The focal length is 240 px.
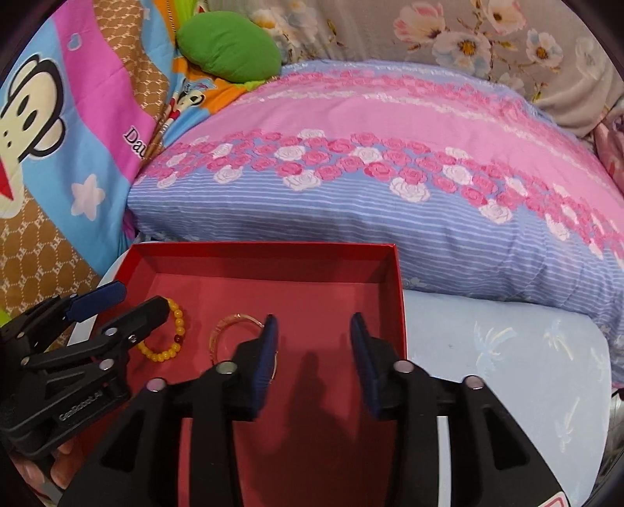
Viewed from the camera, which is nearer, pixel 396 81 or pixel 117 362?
pixel 117 362

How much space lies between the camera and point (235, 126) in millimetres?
347

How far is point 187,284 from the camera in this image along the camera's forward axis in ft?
0.698

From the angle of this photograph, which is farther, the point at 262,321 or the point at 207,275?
the point at 207,275

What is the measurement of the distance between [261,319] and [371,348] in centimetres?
11.7

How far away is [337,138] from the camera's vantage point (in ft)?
0.920

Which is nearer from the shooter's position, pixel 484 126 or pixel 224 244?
pixel 224 244

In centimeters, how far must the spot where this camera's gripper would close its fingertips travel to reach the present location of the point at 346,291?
6.8

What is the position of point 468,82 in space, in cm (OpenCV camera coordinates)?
(49.6, -57.7, 48.6)

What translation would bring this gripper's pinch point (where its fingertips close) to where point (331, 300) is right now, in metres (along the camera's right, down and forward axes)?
(0.013, -0.007, 0.060)

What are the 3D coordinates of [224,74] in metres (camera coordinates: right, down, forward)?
(-0.235, -0.500, 0.465)

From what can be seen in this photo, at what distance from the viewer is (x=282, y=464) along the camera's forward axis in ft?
0.387

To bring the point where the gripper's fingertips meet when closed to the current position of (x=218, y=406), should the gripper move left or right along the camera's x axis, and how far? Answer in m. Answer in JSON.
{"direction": "left", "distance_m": 0.029}

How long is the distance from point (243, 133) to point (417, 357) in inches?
14.12

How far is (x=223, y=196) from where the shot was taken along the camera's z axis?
235 millimetres

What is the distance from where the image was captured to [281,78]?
564 millimetres

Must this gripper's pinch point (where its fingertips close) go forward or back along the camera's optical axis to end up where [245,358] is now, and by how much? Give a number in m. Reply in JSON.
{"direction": "back", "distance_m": 0.044}

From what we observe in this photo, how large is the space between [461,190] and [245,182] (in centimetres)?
22.5

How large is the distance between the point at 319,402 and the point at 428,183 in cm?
21.7

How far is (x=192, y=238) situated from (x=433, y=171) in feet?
0.958

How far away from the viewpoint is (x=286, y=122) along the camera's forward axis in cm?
32.8

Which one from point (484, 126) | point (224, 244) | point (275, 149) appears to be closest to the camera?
point (224, 244)

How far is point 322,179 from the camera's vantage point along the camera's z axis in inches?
9.06

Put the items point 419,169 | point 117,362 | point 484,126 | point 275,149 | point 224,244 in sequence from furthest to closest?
point 484,126 > point 275,149 > point 419,169 > point 224,244 > point 117,362

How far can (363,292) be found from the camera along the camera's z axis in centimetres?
18.9

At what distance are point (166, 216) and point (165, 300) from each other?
0.617ft

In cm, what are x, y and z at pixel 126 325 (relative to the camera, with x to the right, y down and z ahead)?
(-9.9, 3.3, 9.7)
